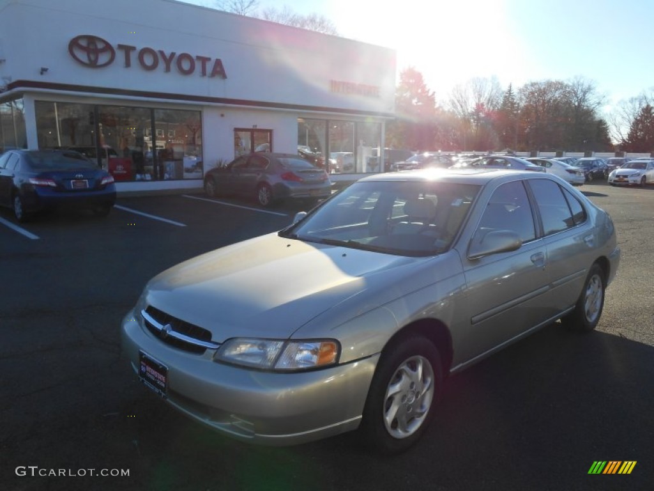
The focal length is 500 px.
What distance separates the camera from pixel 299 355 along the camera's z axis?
2434 millimetres

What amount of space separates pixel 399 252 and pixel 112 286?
13.6ft

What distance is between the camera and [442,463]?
2.81 metres

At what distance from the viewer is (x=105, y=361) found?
3992mm

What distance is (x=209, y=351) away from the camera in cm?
254

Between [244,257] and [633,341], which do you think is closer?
[244,257]

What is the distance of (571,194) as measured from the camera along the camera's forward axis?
4.77 meters

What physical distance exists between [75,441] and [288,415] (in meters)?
1.48

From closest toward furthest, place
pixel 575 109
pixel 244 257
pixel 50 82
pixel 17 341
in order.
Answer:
pixel 244 257 → pixel 17 341 → pixel 50 82 → pixel 575 109

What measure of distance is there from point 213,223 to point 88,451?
8502 mm

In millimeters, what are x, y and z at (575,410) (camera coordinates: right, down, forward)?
(1674, 1109, 3396)

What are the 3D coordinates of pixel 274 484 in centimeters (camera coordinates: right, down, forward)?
(-27, 124, 261)

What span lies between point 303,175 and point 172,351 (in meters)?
11.0

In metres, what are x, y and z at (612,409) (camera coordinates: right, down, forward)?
(1.93, 1.11, 3.40)

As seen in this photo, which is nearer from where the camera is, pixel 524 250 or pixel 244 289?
pixel 244 289

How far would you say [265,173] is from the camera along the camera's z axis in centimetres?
1363

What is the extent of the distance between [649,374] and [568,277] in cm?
93

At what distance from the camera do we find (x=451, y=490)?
2584 millimetres

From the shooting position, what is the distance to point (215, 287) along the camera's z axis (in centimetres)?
295

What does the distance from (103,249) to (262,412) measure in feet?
21.9

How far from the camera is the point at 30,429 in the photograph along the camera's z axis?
307 centimetres

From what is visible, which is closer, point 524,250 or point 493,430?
point 493,430

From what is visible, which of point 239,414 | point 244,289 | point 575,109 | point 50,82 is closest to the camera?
point 239,414
